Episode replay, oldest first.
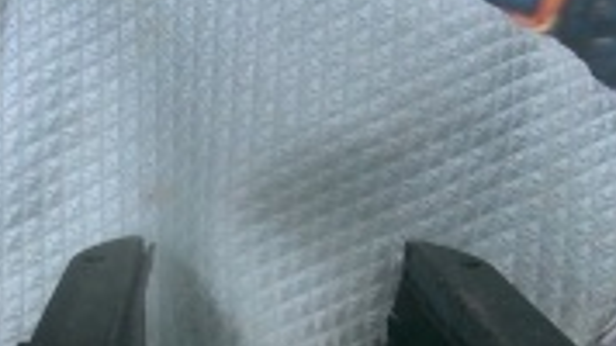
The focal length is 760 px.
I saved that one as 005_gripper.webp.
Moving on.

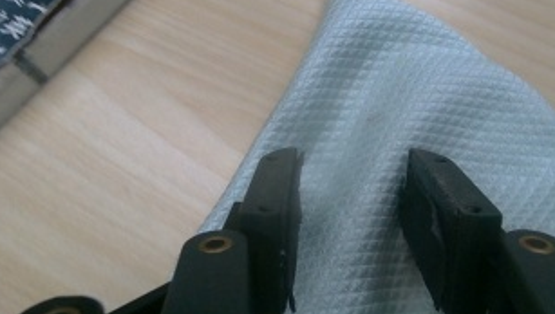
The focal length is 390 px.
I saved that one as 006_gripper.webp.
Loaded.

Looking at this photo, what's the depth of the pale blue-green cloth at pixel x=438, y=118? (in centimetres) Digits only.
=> 10.3
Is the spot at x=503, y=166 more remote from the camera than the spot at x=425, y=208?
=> Yes.
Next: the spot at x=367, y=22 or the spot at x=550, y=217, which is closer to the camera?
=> spot at x=550, y=217
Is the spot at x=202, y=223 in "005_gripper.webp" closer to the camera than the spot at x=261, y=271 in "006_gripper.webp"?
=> No.
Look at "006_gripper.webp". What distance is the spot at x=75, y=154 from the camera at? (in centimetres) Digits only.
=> 12.4
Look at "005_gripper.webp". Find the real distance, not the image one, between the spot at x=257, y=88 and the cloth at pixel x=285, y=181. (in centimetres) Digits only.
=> 1.3
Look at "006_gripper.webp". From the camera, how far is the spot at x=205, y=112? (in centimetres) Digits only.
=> 13.0
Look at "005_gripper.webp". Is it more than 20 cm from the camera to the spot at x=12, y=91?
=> No.
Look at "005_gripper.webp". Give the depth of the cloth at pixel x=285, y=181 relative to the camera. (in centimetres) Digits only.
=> 9.6
